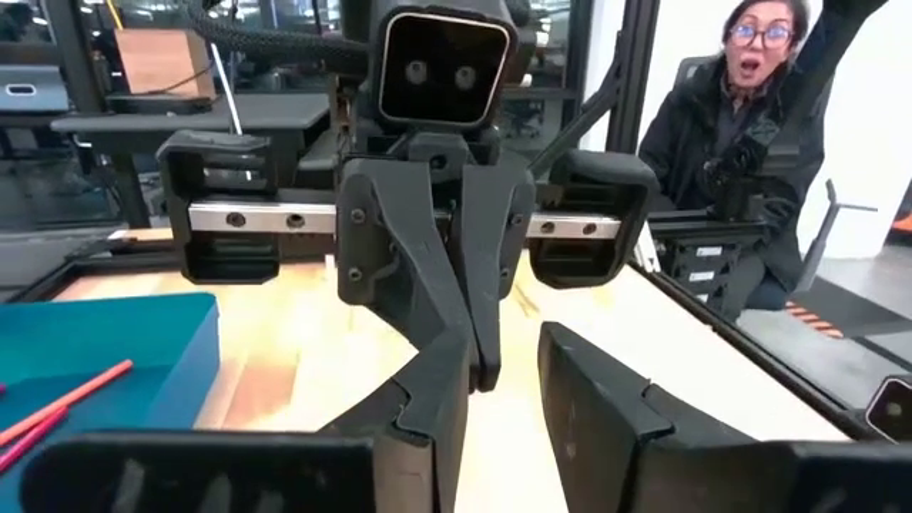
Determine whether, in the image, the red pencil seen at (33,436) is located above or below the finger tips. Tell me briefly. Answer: In the image, the red pencil seen at (33,436) is below the finger tips.
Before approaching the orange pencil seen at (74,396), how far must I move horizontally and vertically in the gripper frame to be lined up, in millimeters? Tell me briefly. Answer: Move 315 mm to the left and 168 mm down.
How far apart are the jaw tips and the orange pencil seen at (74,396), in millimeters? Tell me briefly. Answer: Estimated at 412 mm.
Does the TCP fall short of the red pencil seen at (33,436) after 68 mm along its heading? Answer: Yes
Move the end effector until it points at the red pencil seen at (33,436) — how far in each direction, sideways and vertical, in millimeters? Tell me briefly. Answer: I'd say 312 mm to the left and 172 mm down.
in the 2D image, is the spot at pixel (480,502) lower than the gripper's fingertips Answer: Yes.
